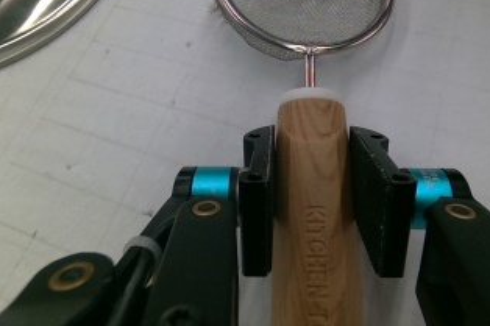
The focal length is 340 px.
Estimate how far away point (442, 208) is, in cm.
6.8
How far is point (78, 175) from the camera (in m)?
0.12
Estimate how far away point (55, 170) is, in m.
0.12
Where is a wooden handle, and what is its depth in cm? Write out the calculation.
Location: (311, 163)
Endpoints: (280, 211), (350, 211)
Size in the image = 350 - 280 = 70 px
Real size ~ 1.7 cm
Depth = focal length * real size / size in the image = 340 * 1.7 / 70 = 8.3 cm
